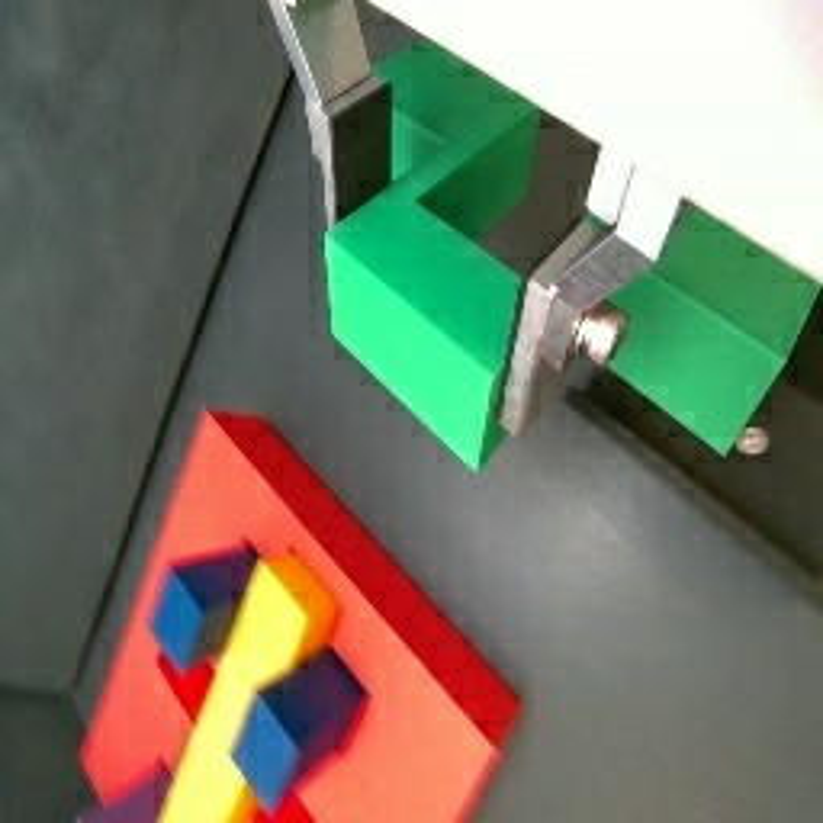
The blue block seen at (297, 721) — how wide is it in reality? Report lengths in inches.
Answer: about 1.7 inches
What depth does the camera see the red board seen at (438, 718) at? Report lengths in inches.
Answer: about 9.8 inches
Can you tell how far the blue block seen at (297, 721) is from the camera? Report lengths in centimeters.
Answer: about 23.1 centimeters
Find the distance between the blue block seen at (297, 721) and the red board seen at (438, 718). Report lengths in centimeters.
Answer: about 6.9 centimeters
